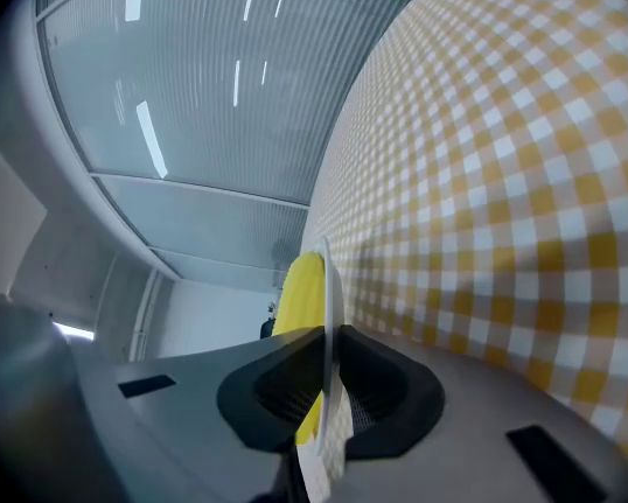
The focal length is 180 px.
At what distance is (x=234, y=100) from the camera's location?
515 mm

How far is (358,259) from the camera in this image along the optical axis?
0.20 m

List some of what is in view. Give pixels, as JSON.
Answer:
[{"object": "plate", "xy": [329, 294]}, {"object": "corn", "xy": [299, 294]}]

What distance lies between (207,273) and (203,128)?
6.953ft

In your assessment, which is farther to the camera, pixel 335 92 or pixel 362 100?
pixel 335 92

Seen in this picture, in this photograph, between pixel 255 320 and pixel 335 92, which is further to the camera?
pixel 255 320

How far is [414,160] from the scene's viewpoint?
0.12 metres

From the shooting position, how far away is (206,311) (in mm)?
2577

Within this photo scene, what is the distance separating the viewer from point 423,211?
0.10 meters

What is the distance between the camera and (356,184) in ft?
0.78

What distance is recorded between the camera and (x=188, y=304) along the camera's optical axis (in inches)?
100.02

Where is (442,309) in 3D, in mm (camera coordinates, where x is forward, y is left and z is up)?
(80, -69, -33)

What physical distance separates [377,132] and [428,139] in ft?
0.37

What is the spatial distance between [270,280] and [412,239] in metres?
2.36

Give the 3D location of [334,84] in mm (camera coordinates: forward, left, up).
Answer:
(453, -55, 565)

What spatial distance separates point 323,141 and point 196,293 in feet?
9.81

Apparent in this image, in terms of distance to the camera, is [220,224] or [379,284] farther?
[220,224]

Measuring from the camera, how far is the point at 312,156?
0.73 m
